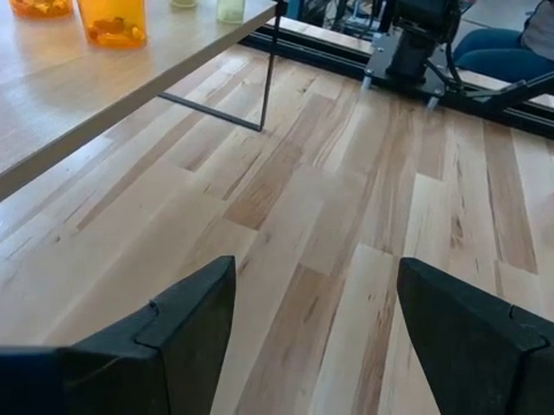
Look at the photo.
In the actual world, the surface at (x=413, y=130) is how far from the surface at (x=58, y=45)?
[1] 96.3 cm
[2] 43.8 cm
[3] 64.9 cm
[2] 43.8 cm

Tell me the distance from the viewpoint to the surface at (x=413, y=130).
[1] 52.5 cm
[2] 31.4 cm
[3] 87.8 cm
[1] 52.5 cm

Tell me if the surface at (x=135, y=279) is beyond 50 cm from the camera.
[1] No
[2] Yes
[1] No

